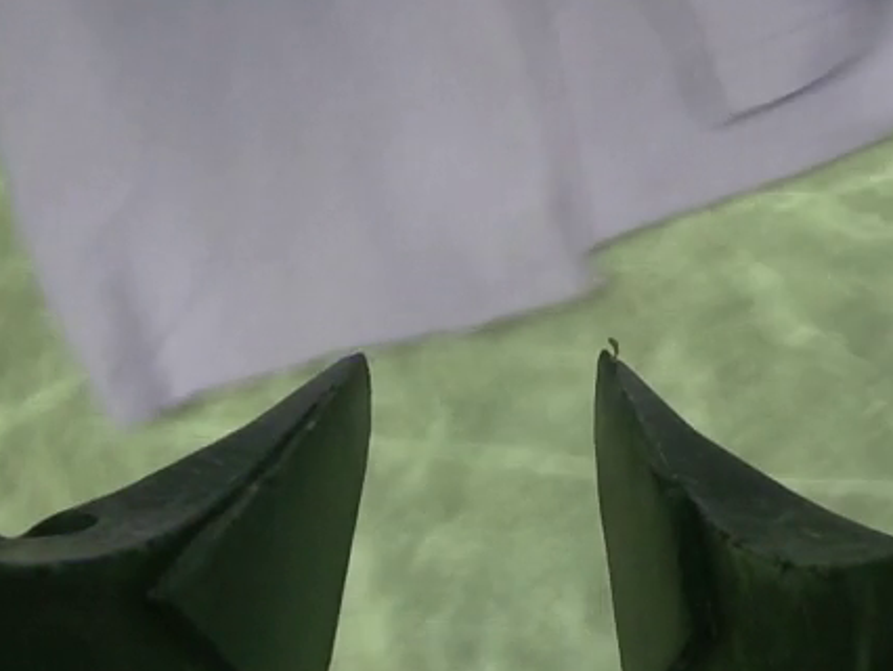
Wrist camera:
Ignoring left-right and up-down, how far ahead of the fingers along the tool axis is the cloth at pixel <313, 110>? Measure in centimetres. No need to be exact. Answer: 15
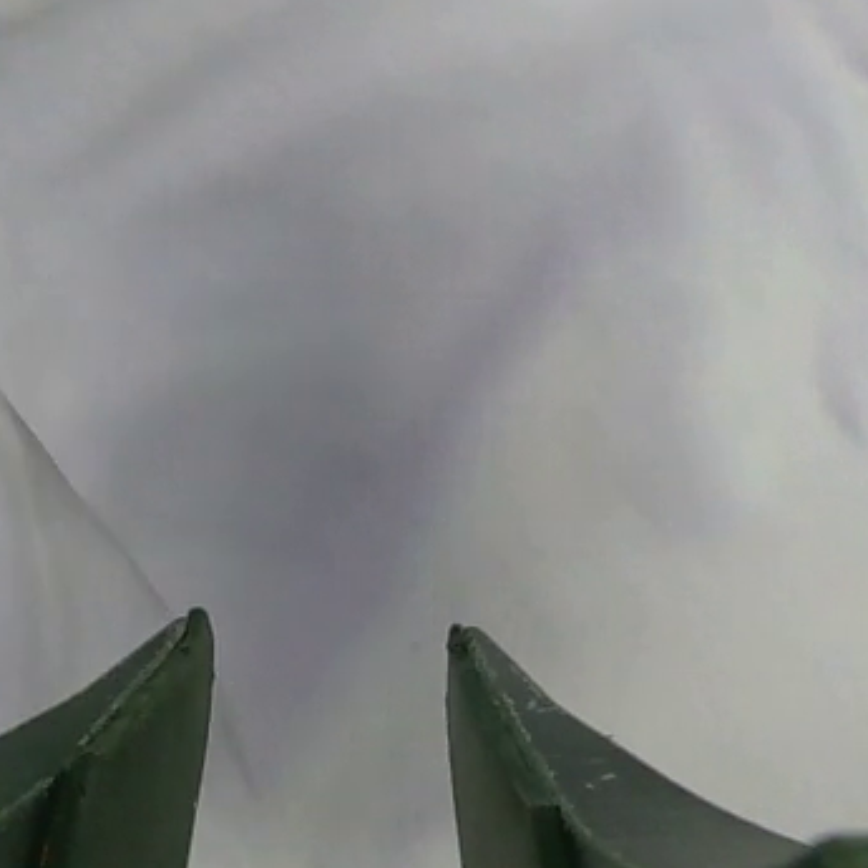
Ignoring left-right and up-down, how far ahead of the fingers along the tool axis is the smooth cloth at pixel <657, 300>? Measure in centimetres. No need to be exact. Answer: 9
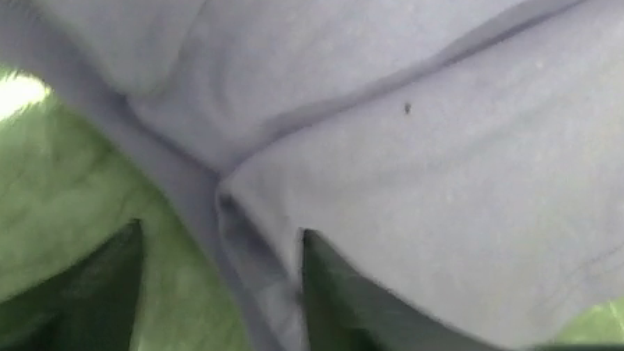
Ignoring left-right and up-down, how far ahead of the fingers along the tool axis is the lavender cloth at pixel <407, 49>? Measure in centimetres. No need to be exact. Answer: 7
